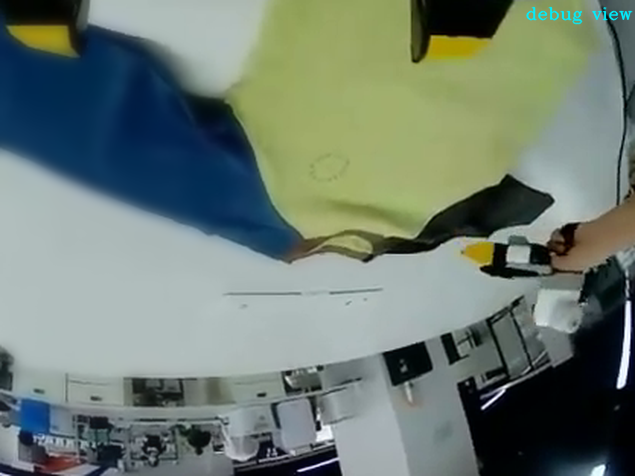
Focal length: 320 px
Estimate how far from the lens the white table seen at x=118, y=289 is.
33.8 cm
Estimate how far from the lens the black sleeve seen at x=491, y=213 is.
44.3 cm
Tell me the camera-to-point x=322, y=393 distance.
238.7 cm
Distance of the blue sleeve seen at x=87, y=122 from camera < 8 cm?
No
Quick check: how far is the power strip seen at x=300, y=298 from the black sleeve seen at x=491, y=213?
32.2 cm
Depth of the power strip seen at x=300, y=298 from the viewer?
49.3 cm
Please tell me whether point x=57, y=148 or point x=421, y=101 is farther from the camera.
Point x=421, y=101
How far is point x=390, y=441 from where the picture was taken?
240.8 cm
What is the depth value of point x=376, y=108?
22.5 cm
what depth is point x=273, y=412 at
219.4 cm
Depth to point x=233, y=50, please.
15.9 cm
